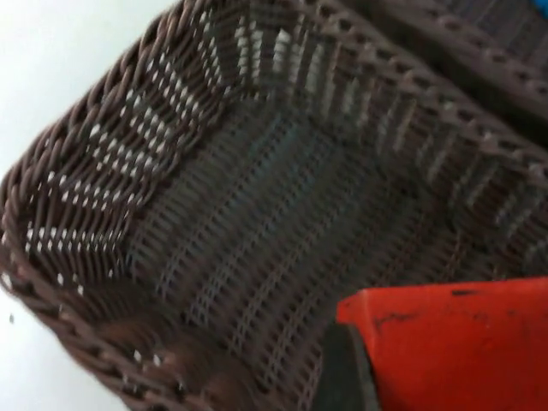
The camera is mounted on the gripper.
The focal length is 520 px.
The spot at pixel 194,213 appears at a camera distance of 27.5 cm.
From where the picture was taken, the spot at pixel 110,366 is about 20.8 cm away.
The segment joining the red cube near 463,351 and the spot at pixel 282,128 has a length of 20.5 cm.
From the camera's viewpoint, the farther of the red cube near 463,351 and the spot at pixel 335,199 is the spot at pixel 335,199.
